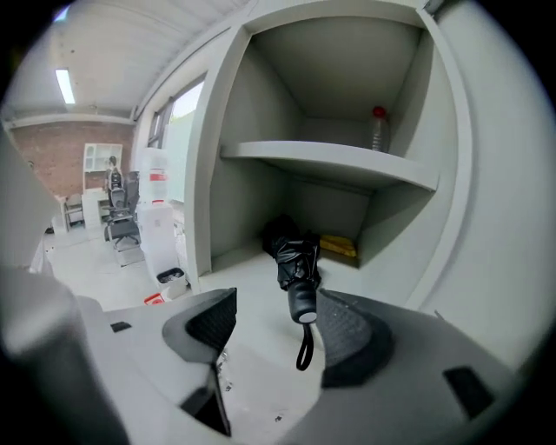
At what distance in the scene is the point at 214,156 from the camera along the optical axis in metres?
0.151

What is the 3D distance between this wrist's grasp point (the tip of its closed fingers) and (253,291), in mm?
100

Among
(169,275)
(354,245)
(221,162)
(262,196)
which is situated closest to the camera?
(221,162)

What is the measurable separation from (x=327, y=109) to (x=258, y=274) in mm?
502

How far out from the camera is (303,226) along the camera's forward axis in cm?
50.3

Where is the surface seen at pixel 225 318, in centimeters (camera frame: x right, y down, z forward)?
(-3.4, 6.1, 7.0)

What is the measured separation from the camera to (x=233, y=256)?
26.3cm

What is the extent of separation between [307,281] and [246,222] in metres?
0.195

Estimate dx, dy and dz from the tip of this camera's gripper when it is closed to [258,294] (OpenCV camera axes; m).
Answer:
(-0.023, 0.054, 0.076)

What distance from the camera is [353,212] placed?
1.370 feet

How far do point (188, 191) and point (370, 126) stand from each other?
47.9cm

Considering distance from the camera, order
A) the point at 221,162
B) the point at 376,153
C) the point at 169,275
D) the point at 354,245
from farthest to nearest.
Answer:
the point at 169,275
the point at 354,245
the point at 221,162
the point at 376,153

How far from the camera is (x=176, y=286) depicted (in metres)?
0.973

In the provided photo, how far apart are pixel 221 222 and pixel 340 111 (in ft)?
1.559

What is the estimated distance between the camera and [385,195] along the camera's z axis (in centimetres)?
24.6

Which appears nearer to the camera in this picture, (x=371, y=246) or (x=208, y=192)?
(x=208, y=192)

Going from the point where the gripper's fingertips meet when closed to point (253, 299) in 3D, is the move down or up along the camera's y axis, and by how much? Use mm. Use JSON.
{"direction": "down", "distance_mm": 56}

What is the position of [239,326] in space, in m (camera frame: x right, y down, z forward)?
(-0.049, 0.130, 0.137)

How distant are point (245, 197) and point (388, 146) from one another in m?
0.375

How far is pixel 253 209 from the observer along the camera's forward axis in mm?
317

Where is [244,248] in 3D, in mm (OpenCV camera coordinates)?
(-80, 59, 306)

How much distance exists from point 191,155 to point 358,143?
1.484ft

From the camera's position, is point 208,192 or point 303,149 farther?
point 208,192

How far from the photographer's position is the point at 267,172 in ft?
1.061

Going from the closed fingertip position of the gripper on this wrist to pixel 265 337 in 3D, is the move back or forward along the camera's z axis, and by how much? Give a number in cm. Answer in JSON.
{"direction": "forward", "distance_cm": 2.2}

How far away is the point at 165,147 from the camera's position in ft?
5.090
